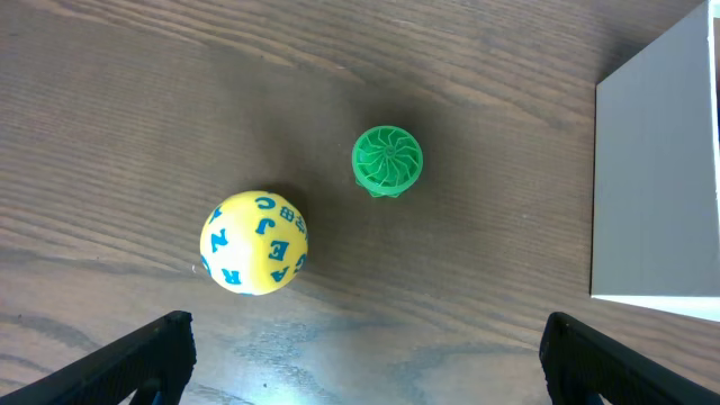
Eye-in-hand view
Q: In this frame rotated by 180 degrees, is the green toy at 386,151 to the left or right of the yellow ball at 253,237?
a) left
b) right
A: a
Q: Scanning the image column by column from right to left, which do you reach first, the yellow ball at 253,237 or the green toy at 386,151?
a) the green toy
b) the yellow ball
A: a
